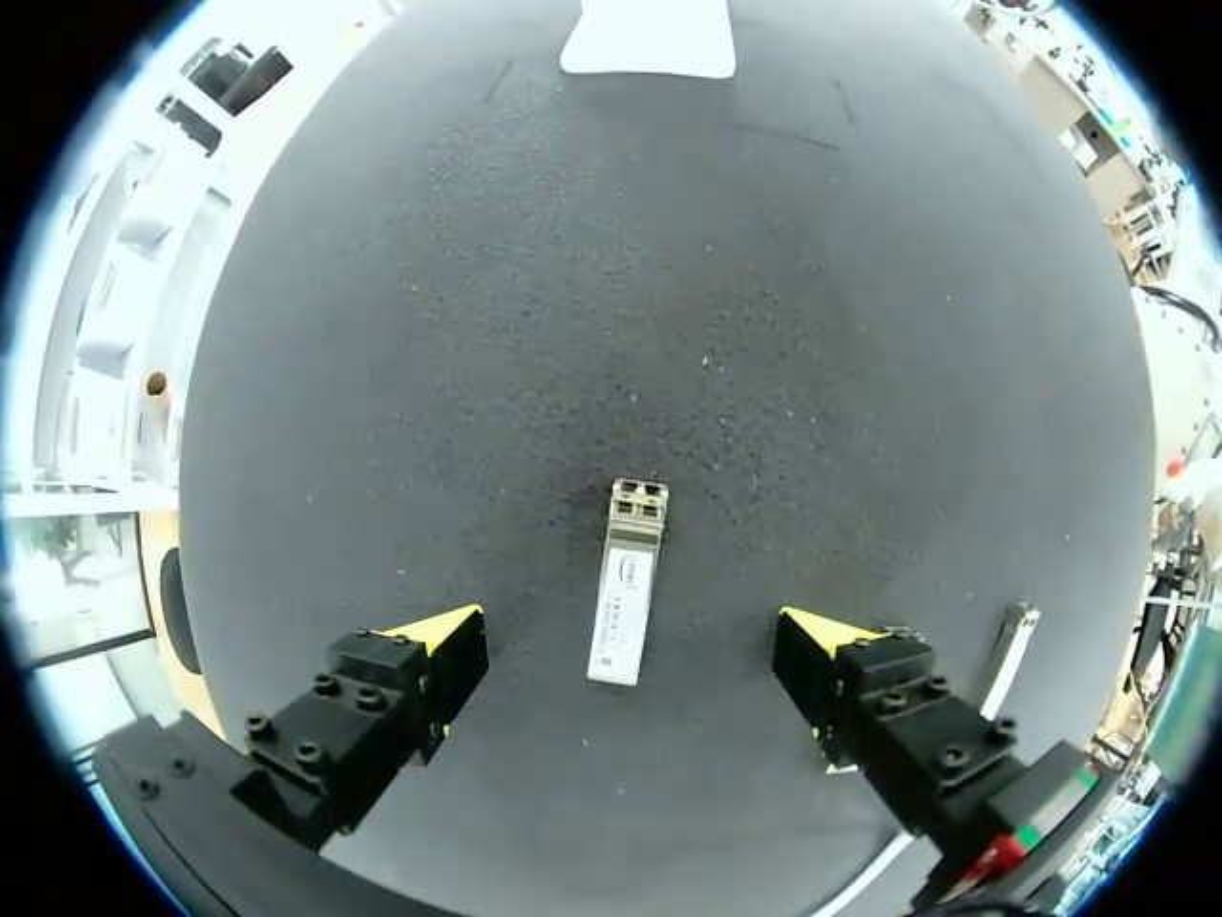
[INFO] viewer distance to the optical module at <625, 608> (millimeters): 103
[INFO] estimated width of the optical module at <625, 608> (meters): 0.014
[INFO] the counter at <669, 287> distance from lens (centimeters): 11.1
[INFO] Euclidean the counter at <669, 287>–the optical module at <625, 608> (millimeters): 92
